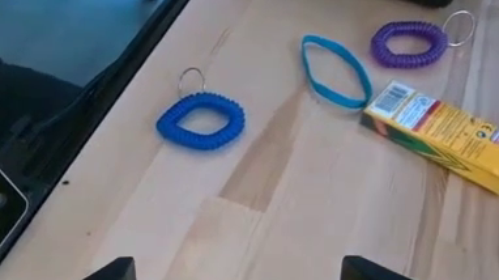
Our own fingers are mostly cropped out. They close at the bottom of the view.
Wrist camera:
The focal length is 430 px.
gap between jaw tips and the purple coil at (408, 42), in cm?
Approximately 28.7cm.

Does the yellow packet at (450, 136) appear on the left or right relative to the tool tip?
Right, that's it.

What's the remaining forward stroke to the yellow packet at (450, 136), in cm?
Approx. 15.5cm.

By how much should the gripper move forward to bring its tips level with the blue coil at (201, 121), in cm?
Approximately 19.7cm.

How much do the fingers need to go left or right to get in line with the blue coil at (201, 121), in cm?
It comes to 1.5cm to the left.

